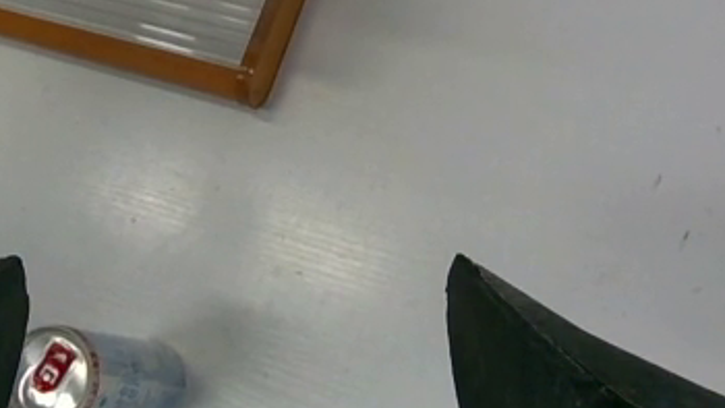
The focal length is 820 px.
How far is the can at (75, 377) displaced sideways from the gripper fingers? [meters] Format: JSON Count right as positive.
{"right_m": -0.087}
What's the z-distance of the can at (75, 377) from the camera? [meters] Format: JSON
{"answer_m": 0.404}
